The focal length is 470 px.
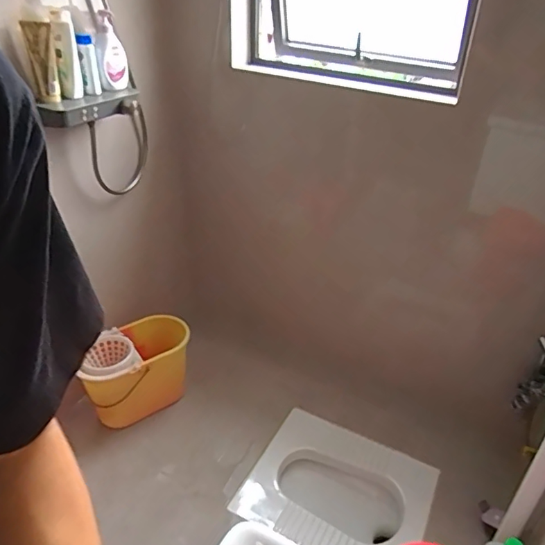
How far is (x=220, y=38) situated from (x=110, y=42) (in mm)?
404

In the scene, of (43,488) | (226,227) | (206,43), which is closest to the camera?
(43,488)

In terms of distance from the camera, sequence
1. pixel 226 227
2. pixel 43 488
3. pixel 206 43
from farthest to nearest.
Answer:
pixel 226 227 > pixel 206 43 > pixel 43 488

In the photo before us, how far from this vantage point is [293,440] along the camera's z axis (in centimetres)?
173.4

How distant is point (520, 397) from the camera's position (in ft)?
4.53

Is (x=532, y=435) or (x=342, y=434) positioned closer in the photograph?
(x=532, y=435)

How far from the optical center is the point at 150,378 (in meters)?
1.62

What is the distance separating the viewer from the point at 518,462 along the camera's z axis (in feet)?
4.74

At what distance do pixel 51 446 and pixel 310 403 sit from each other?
175.5 centimetres

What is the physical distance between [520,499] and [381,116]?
48.66 inches

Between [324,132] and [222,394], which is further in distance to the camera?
[222,394]

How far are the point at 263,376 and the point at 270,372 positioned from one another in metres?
0.04

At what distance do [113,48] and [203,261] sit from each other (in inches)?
37.46

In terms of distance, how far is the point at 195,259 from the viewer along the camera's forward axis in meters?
2.08

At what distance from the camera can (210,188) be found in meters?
1.93

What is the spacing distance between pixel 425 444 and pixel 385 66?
4.438 ft

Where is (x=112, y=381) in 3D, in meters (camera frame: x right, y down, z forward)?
(-0.528, 0.361, 1.596)

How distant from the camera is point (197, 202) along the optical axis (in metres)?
1.96

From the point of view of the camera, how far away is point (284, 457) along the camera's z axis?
1691mm

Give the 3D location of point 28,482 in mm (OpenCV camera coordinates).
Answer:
(-172, 148, 344)

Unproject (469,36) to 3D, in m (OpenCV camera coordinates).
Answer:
(0.623, -0.746, 1.429)

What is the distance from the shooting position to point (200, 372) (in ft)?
6.33

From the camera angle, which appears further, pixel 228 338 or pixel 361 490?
pixel 228 338
